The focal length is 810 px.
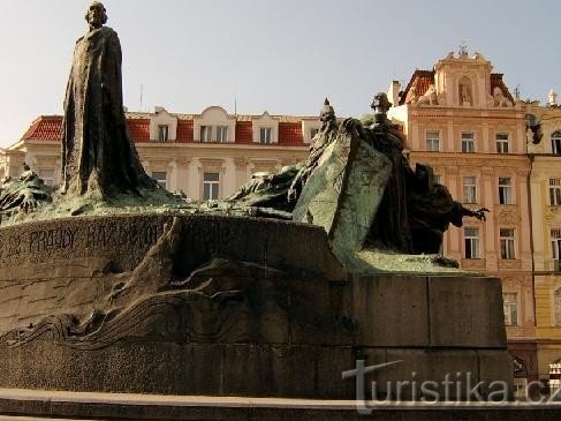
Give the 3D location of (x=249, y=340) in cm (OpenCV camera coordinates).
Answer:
(-32, 132, 826)

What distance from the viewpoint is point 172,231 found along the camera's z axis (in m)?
8.52

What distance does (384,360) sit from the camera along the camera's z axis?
8.79 metres

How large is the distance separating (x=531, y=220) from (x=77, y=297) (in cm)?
3527

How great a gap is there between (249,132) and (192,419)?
34314 mm

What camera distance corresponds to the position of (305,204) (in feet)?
34.8

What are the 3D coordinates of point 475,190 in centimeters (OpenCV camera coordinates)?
(973, -98, 4077)

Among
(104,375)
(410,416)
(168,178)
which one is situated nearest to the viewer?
(410,416)

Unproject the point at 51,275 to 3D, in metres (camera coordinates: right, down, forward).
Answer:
(-2.51, 0.71, 8.82)

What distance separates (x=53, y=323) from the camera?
841cm

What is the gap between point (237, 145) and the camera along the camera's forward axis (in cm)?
3925

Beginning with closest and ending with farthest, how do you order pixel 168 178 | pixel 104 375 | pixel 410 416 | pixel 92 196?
1. pixel 410 416
2. pixel 104 375
3. pixel 92 196
4. pixel 168 178

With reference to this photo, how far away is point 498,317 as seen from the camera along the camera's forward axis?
9072mm

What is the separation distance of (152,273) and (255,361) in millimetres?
1389

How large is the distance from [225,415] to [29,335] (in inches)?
116

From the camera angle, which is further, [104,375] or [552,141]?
[552,141]

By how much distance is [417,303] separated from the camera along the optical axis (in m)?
8.97

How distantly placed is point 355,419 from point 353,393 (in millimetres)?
1754

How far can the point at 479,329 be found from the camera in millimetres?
9005

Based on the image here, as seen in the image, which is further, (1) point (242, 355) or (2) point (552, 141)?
(2) point (552, 141)

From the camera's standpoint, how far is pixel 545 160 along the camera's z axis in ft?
136

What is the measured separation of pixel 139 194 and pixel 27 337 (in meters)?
2.75

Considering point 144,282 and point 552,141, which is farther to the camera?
point 552,141
